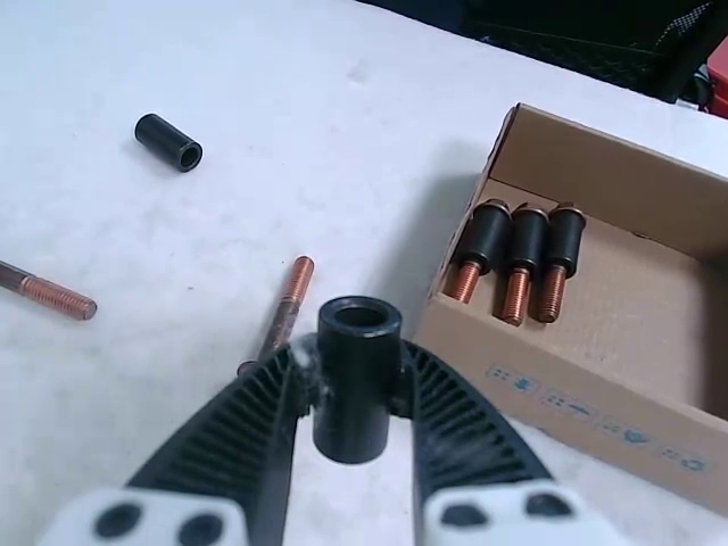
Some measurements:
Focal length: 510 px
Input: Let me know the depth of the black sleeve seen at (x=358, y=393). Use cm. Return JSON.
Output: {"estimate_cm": 12.1}
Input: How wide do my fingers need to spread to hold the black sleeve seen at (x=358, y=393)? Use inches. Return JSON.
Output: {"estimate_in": 0.8}
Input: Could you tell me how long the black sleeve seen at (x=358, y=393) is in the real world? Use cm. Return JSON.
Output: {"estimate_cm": 4.2}
